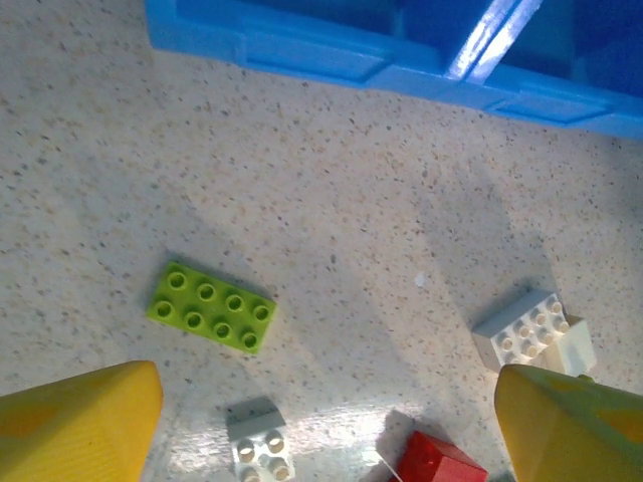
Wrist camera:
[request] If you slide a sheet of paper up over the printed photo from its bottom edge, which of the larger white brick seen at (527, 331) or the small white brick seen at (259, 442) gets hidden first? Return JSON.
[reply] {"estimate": "the small white brick"}
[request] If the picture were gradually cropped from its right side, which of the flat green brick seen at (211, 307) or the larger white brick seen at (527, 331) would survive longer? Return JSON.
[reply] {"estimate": "the flat green brick"}
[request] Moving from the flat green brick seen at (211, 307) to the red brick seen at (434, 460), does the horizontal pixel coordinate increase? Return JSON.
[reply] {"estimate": "yes"}
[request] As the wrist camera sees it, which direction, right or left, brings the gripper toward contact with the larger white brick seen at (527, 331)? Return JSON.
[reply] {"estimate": "right"}
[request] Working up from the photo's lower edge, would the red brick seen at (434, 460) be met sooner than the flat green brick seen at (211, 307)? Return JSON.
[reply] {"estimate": "yes"}
